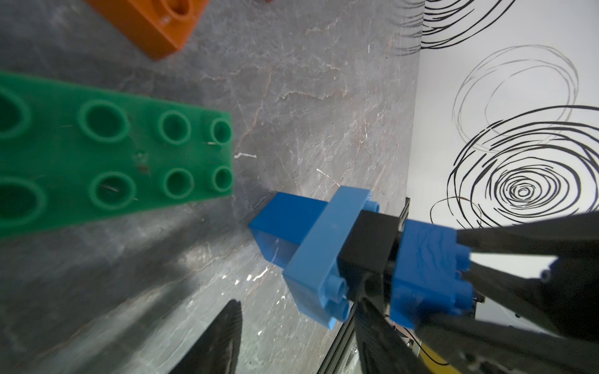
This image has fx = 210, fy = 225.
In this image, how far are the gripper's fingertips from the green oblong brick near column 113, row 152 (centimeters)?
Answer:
8.7 cm in a straight line.
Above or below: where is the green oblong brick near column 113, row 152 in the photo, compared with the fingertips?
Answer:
In the photo, the green oblong brick near column 113, row 152 is above the fingertips.
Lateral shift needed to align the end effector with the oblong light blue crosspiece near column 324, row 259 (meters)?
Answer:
Something like 0.012 m to the right.
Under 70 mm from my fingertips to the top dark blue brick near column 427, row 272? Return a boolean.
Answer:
True
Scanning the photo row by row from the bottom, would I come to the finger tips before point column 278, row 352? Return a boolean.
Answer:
False.
